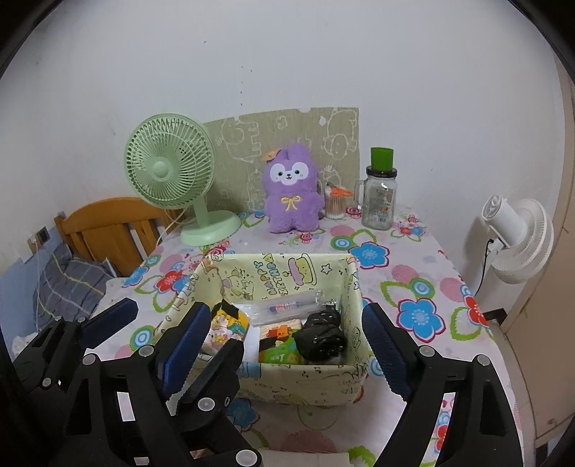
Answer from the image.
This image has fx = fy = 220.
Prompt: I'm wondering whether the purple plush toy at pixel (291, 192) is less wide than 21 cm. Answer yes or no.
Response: Yes.

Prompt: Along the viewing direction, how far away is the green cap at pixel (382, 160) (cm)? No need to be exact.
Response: 41 cm.

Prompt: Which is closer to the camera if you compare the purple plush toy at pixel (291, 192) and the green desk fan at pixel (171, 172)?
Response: The green desk fan.

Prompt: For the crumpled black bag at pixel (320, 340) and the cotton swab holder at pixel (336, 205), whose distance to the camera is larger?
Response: The cotton swab holder.

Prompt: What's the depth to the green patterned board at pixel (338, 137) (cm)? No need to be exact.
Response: 52 cm.

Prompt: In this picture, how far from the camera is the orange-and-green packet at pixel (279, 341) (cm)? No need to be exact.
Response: 24 cm.

